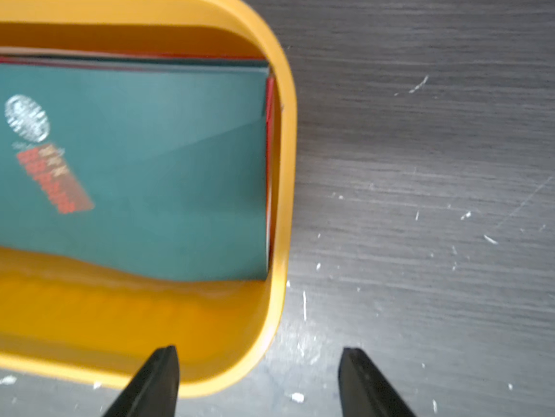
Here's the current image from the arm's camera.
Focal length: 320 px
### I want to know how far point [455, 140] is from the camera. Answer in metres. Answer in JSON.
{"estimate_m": 0.176}

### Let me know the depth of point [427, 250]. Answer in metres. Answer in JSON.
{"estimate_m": 0.189}

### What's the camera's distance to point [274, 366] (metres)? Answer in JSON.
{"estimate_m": 0.215}

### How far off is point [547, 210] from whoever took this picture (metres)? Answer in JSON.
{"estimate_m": 0.177}

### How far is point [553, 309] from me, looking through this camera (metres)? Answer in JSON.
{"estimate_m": 0.186}

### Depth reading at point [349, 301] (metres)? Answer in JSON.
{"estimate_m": 0.201}

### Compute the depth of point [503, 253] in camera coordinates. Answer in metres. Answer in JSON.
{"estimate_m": 0.184}

